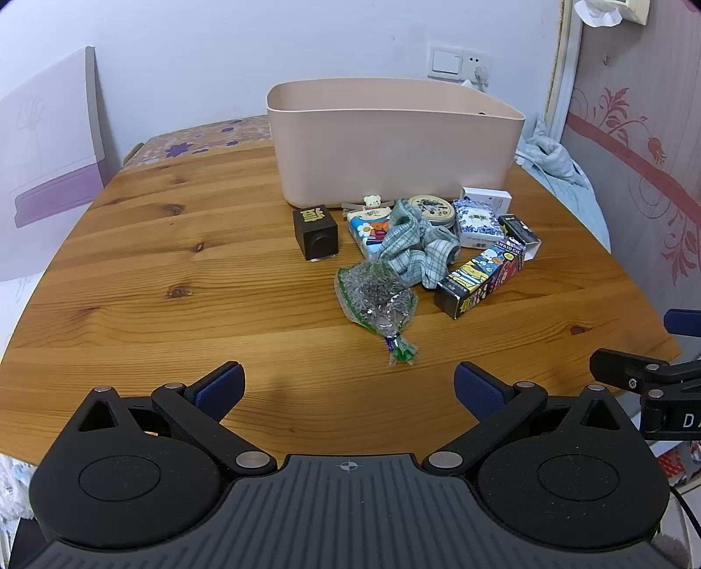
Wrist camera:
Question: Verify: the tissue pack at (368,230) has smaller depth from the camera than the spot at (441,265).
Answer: No.

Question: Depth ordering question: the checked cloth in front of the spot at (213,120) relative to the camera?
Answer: Yes.

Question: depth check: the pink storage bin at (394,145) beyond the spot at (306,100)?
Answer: No.

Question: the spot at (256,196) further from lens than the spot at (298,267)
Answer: Yes.

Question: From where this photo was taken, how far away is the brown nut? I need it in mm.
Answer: Can't see any brown nut.

